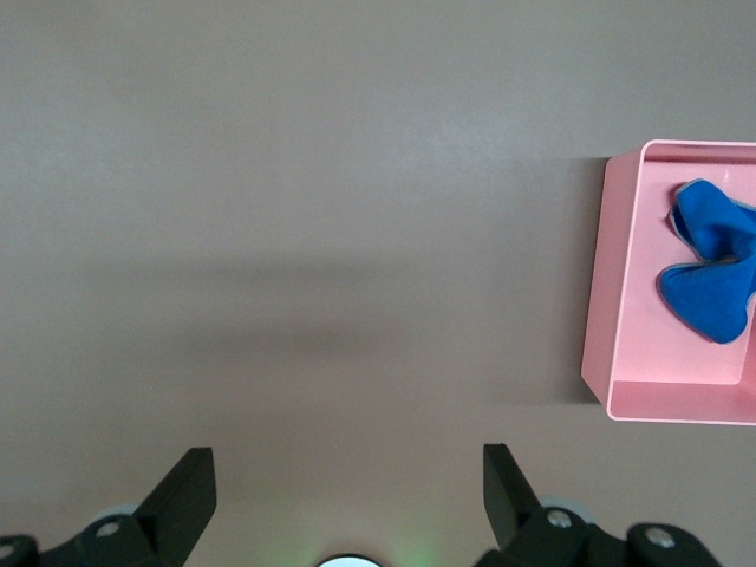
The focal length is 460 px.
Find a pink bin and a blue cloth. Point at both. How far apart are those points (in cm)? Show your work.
Pink bin: pixel (652, 371), depth ≈ 63.1 cm
Blue cloth: pixel (706, 294), depth ≈ 55.4 cm
Gap in the image plane ≈ 11.0 cm
Depth gap = 63.1 - 55.4 = 7.7 cm
Straight-line distance = sqrt(gap in the image plane^2 + depth gap^2) = sqrt(11.0^2 + 7.7^2) = 13.4 cm
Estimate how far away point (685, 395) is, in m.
0.60
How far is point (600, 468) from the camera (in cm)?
66.2
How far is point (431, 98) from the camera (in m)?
0.57
